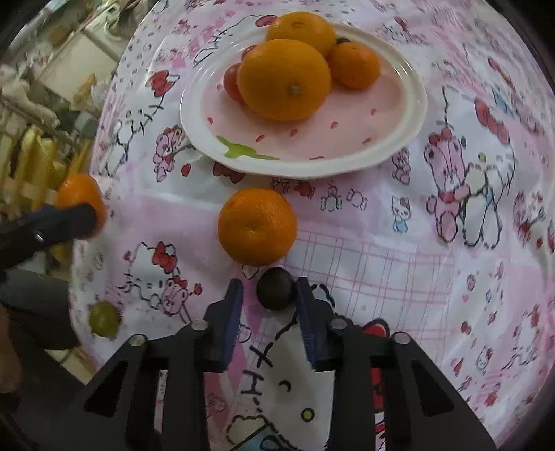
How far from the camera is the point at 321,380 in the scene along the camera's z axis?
10.1 cm

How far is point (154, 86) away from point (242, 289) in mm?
219

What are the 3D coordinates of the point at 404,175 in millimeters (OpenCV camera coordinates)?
(88, -36, 115)

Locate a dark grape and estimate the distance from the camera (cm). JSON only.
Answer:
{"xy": [275, 288], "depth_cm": 11.4}

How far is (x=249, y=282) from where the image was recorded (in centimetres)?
13.0

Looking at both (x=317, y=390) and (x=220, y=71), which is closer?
(x=317, y=390)

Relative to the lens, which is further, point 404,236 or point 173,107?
point 173,107

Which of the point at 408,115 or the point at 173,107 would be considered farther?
the point at 173,107

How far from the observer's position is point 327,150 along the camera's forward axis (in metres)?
0.13

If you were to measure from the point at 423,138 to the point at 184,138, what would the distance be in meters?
0.19

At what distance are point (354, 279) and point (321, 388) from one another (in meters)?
0.07

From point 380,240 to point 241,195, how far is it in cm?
8.4

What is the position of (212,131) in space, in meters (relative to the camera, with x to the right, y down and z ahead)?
(-0.042, -0.074, 0.144)

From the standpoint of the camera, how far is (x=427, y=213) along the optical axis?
107 millimetres

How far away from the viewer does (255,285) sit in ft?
0.42

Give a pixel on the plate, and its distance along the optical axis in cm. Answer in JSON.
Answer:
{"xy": [413, 115], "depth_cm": 10.3}

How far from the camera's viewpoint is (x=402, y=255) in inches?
4.24

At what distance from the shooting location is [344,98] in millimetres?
138

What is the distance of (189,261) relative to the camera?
5.58 inches
